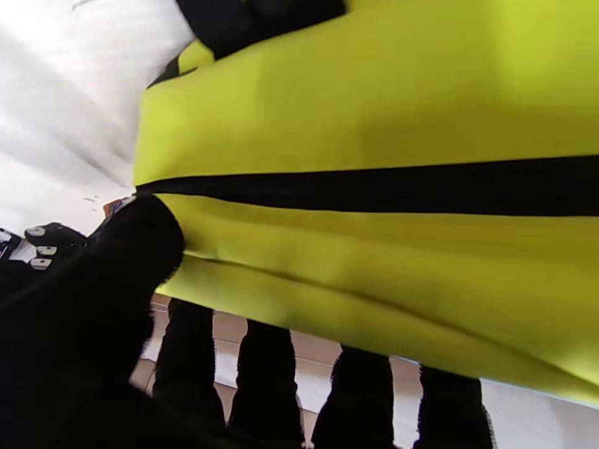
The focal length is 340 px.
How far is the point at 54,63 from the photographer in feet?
0.611

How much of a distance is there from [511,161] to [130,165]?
0.284 meters

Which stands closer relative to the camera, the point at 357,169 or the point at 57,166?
the point at 357,169

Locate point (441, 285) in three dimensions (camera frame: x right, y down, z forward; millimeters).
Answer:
(36, 16, 88)

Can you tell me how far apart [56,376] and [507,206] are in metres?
0.099

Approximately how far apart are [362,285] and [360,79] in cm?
5.9

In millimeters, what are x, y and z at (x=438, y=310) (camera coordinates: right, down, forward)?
(35, 22, 89)

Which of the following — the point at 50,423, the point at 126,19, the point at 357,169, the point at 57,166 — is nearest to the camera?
the point at 50,423

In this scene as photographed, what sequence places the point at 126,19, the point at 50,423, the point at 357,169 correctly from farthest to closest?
the point at 126,19 > the point at 357,169 > the point at 50,423

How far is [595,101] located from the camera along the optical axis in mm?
79

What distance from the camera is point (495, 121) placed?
0.287 feet

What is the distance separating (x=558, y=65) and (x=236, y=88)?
9.2 cm

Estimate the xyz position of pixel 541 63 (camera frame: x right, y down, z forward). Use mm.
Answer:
(55, -37, 82)

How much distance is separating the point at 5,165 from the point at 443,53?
1.572 ft

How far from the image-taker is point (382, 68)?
0.320ft

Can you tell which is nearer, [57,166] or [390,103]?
[390,103]

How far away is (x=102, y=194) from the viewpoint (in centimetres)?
37.6

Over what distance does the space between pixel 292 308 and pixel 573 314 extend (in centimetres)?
6.8

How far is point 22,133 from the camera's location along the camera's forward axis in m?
0.282

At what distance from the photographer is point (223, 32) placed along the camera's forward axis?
5.05 inches

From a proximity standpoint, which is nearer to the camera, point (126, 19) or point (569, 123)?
point (569, 123)

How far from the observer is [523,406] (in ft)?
1.705

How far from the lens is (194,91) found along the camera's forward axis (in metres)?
0.132
